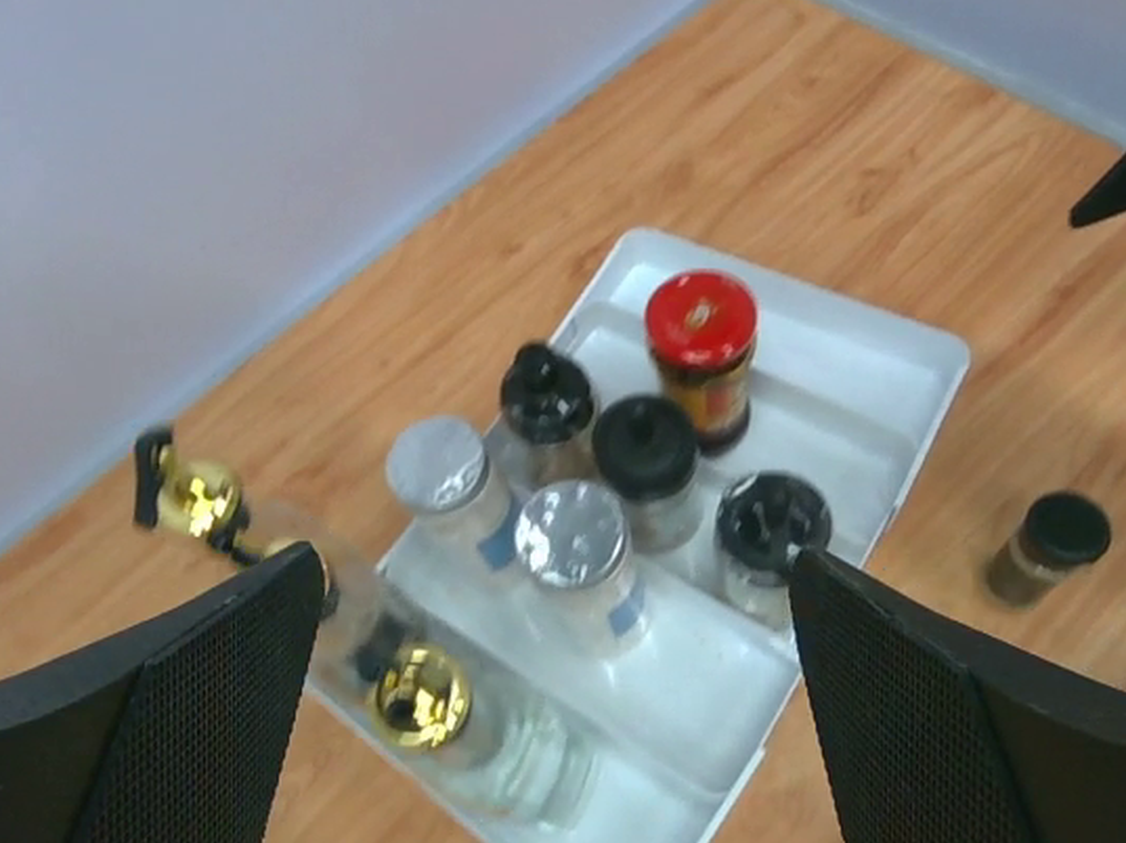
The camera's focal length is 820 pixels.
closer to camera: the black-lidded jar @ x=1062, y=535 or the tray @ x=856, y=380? the black-lidded jar
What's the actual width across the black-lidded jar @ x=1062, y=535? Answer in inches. I'd put it at 1.6 in.
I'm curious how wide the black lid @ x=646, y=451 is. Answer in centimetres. Roughly 6.0 cm.
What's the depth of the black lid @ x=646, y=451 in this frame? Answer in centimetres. 47.3 cm.
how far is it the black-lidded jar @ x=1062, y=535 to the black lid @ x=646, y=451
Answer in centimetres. Just about 22.3 cm.
